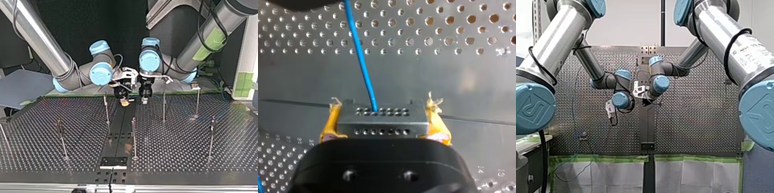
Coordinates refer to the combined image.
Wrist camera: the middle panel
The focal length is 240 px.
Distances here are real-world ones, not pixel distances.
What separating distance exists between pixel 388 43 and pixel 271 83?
183 millimetres

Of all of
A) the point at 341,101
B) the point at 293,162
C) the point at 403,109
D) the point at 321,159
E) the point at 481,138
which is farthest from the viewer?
the point at 293,162

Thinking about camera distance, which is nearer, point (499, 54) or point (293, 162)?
point (499, 54)

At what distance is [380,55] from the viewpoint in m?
0.27

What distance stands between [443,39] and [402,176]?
0.20 m

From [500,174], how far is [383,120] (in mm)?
199

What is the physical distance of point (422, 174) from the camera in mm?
72

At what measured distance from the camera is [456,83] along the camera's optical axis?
25.1 centimetres

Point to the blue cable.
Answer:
(360, 56)

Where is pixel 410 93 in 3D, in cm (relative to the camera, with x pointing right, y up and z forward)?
(2.7, 0.3, 26.9)

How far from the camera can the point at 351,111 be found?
11.8 centimetres

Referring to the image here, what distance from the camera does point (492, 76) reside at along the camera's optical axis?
23.8cm

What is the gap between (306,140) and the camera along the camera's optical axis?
0.34 m

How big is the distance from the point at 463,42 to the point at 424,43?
0.04m

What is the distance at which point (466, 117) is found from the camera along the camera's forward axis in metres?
0.25

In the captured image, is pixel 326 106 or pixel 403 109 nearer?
pixel 403 109

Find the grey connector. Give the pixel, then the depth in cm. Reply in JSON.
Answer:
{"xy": [380, 120], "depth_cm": 11.0}

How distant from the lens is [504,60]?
9.12 inches

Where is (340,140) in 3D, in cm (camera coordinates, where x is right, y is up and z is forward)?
(-1.6, -1.6, 8.5)
